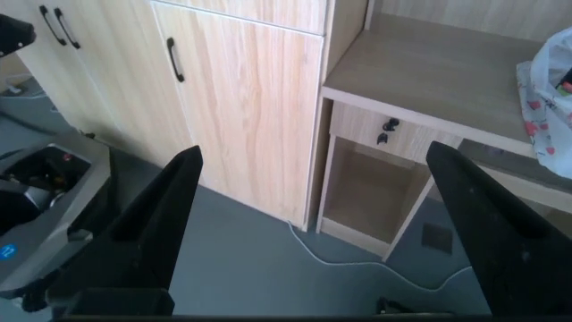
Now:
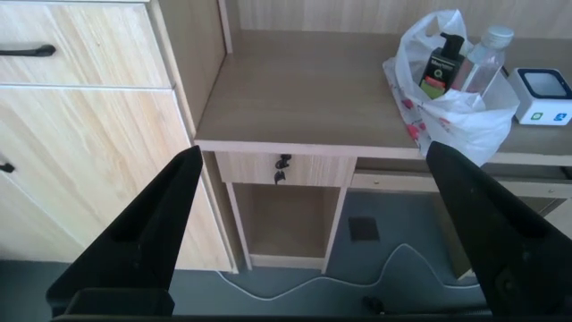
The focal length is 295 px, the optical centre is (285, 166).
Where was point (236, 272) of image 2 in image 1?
[305, 230]
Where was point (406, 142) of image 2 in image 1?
[520, 136]
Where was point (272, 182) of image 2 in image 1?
[373, 143]
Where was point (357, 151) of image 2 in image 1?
[465, 132]
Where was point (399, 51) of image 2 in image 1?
[540, 52]
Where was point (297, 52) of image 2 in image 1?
[428, 40]
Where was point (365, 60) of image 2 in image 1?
[498, 60]
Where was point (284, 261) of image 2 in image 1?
[351, 235]
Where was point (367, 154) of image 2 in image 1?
[476, 137]
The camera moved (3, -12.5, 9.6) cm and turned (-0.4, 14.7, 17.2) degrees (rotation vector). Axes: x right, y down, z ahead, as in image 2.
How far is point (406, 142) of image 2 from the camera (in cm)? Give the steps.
Same point in image 1: (520, 136)
Lens distortion: small
With the camera's turn undone = (520, 136) rotated by (0.4, -14.7, -17.2) degrees = (401, 90)
Shift in y = 90 − 142 = -52 px
Pixels from centre = 90 − 166 = -76 px
Depth = (focal length × move down − pixels from centre × move ahead) / shift = (295 × (-12.5) − (-76) × 9.6) / (-52) = (-3687.5 − (-729.6)) / (-52) = -2957.9 / (-52) = 56.9 cm
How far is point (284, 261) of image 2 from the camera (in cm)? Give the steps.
Same point in image 1: (351, 235)
Lens distortion: small
With the camera's turn undone = (351, 235) rotated by (0.4, -14.7, -17.2) degrees = (292, 220)
Shift in y = 220 − 261 = -41 px
Pixels from centre = 220 − 166 = 54 px
Depth = (focal length × move down − pixels from centre × move ahead) / shift = (295 × (-12.5) − 54 × 9.6) / (-41) = (-3687.5 − 518.4) / (-41) = -4205.9 / (-41) = 102.6 cm
